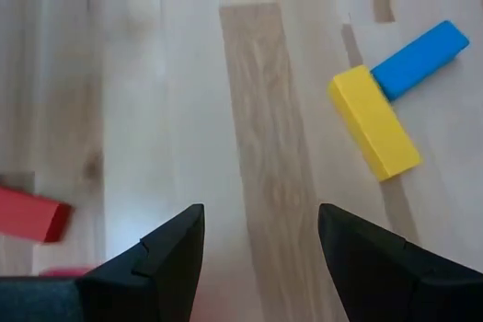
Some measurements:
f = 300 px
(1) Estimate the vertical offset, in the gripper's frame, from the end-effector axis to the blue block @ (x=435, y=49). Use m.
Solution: Go 0.063 m up.
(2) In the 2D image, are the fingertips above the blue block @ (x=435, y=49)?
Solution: No.
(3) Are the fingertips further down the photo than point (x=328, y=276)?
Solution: No.
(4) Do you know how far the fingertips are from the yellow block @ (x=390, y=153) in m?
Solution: Around 0.119 m, I'd say.
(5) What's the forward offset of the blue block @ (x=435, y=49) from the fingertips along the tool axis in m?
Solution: Approximately 0.124 m.
